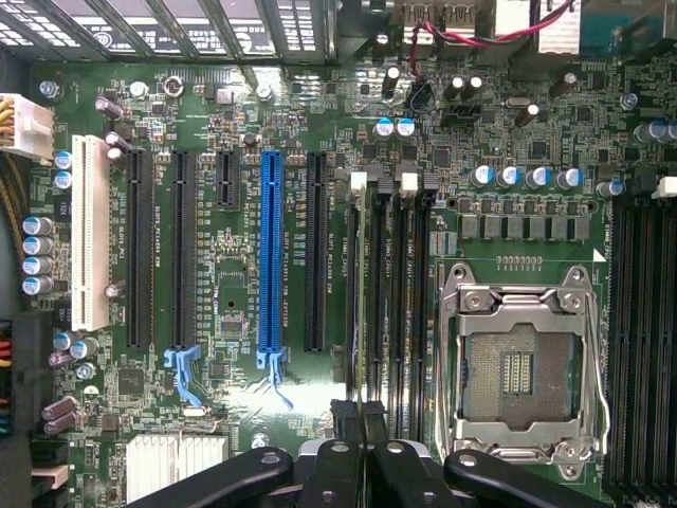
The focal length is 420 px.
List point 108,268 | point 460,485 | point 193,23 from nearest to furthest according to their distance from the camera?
point 460,485 → point 193,23 → point 108,268

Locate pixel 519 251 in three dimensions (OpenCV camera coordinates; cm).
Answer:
(8.6, -0.4, 19.6)

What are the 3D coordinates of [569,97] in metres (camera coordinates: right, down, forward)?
(0.110, -0.076, 0.195)

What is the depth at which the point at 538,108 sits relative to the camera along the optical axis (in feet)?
0.64

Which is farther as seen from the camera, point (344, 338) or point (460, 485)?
point (344, 338)

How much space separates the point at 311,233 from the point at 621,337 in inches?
6.09

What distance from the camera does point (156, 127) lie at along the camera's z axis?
0.19 metres

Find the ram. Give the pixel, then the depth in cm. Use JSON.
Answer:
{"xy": [359, 287], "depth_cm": 19.2}

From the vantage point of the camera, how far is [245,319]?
0.20 m

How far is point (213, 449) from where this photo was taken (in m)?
0.19

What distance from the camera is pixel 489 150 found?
7.69 inches

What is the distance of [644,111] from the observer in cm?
19.6

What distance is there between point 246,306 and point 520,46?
0.545ft

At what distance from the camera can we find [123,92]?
193 mm

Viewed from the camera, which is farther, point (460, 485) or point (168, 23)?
point (168, 23)

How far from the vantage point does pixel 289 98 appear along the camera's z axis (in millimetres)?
194

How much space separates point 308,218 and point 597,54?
0.512ft

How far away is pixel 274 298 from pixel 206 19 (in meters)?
0.12
